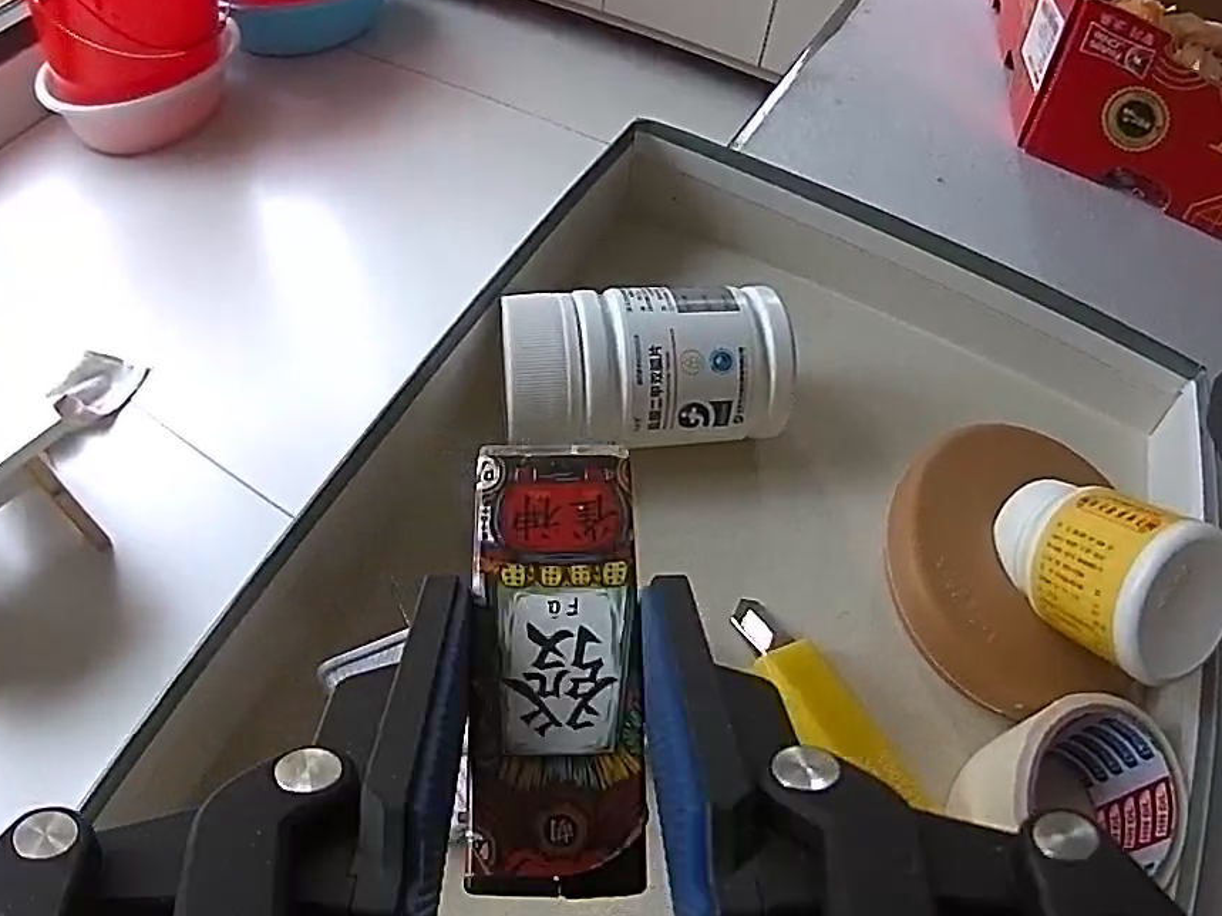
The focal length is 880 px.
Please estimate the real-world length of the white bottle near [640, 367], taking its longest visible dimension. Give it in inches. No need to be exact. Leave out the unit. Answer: 3
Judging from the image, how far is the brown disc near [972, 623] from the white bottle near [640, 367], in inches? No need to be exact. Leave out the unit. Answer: 4
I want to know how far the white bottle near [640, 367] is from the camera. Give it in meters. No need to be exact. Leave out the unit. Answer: 0.20
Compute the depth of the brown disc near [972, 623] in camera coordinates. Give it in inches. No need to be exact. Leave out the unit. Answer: 7
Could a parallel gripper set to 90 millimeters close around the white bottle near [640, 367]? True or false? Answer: True
